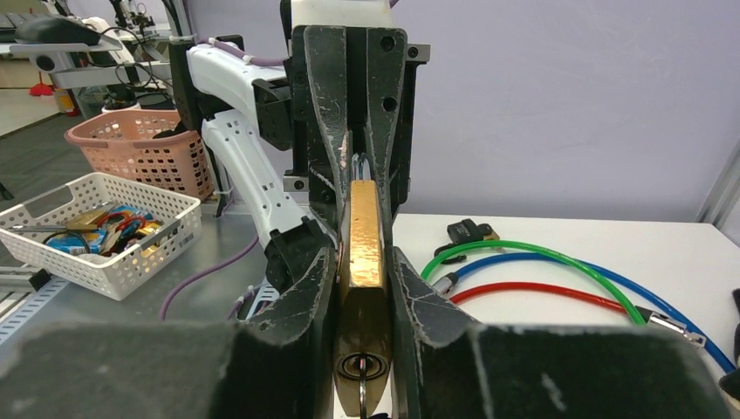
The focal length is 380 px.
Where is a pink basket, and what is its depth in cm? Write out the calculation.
Pixel: (161, 161)
Endpoints: (77, 125), (207, 160)
Apparent size = √((207 - 77)² + (160 - 125)²) = 135 px
Physical size ≈ 29.2 cm
Distance = focal length · physical size / apparent size = 380 · 29.2 / 135 = 82.2 cm
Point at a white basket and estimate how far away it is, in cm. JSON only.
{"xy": [114, 277], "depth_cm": 57.2}
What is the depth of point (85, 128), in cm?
81.8
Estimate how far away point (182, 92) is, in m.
0.49
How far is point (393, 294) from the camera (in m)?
0.10
